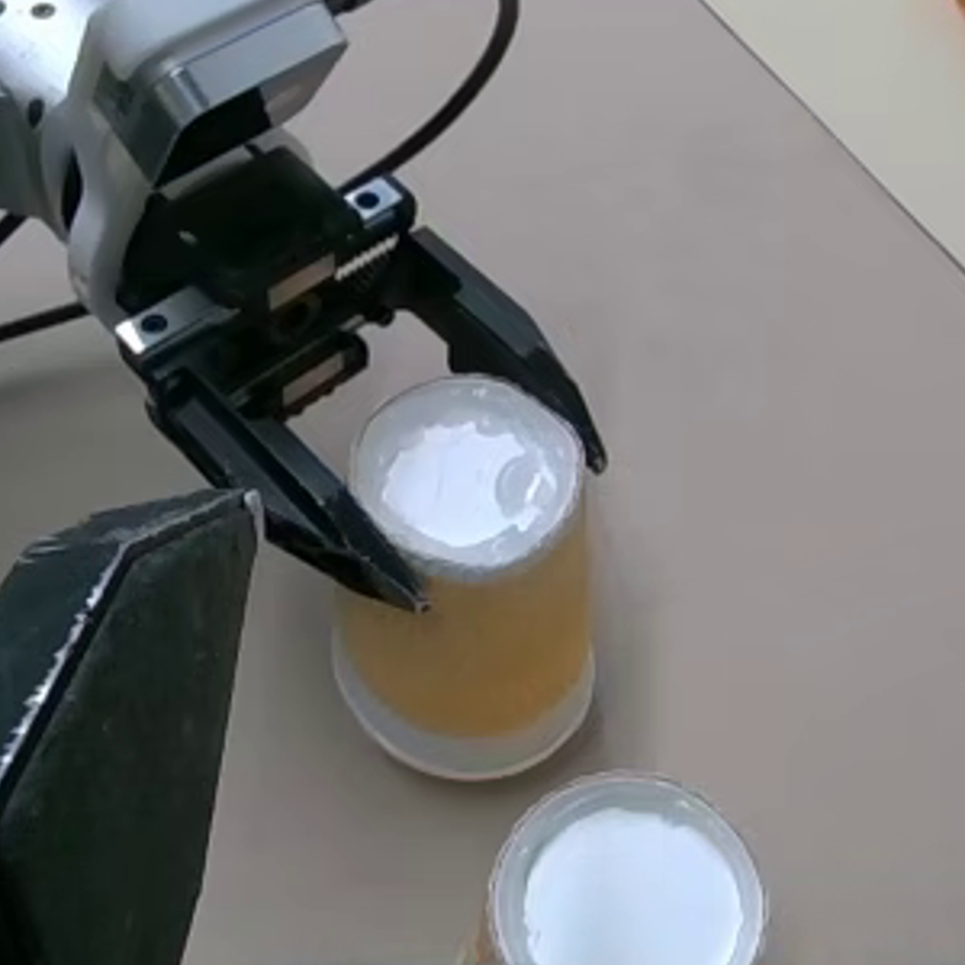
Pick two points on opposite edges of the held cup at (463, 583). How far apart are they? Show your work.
Physical size ≈ 10.1 cm
Opposite edges: (463, 377), (463, 780)
Size in pixels = 780 - 377 = 403 px
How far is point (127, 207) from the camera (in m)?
0.280
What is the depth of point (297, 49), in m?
0.254
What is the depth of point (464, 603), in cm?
28.0
